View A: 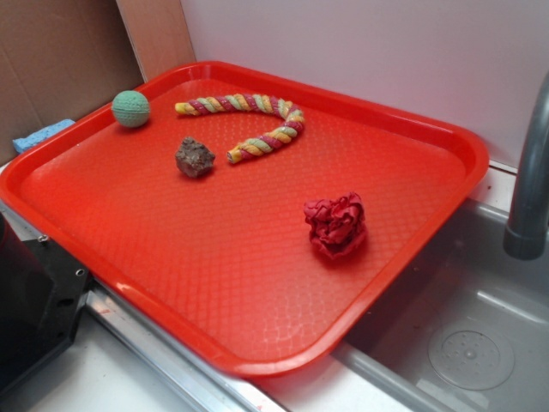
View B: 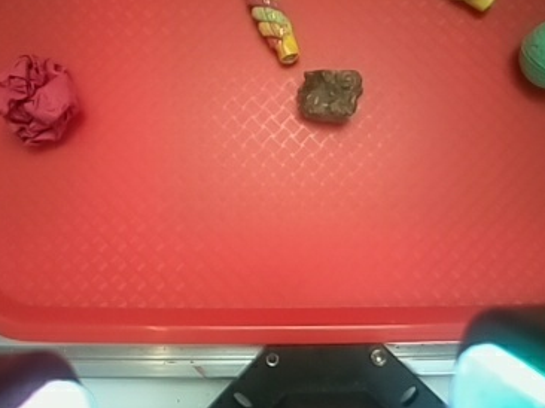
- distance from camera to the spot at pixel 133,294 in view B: 294 mm
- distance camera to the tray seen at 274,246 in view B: 296 mm
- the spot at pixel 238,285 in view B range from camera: 294 mm
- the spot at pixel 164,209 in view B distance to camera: 299 mm
